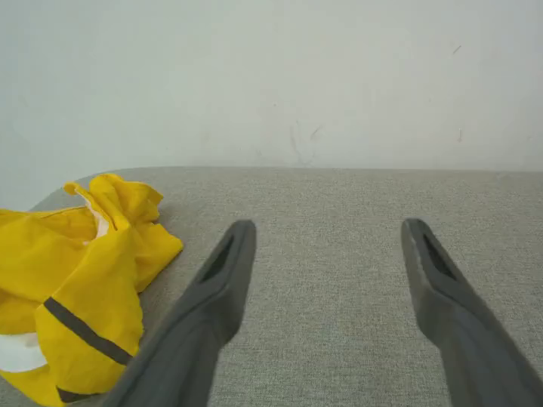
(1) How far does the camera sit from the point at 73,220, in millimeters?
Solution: 348 millimeters
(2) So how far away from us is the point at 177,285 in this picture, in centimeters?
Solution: 30.7 centimeters
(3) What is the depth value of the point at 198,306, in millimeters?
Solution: 79 millimeters
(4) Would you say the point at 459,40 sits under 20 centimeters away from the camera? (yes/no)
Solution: no
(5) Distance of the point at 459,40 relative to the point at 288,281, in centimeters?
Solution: 40.1 centimeters
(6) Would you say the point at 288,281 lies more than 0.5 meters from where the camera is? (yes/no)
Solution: no
